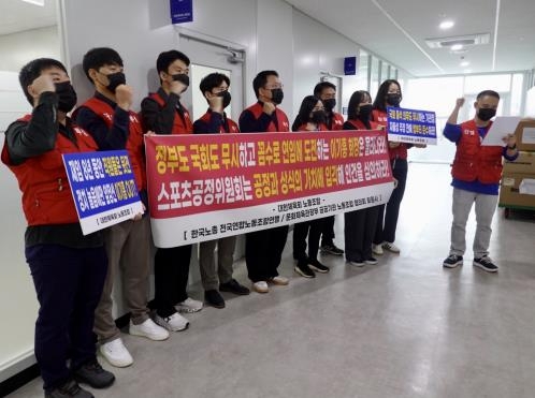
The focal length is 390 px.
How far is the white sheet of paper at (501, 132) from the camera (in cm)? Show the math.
Opposite edges: (481, 144), (520, 117)
True size ≈ 35.6 cm
Size in pixels = sqrt((520 - 481)^2 + (144 - 117)^2) = 47 px
Depth = focal length * true size / size in pixels = 390 * 35.6 / 47 = 295.4 cm
